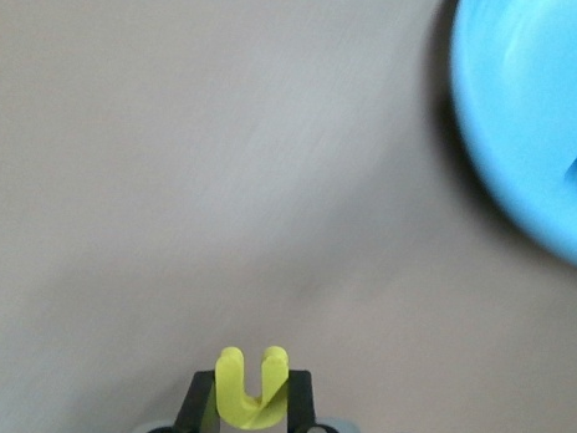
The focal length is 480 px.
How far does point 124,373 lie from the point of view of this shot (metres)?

around 0.225 m

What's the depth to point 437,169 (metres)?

around 0.242 m

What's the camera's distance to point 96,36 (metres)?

around 0.226 m

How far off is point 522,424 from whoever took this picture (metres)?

around 0.245 m

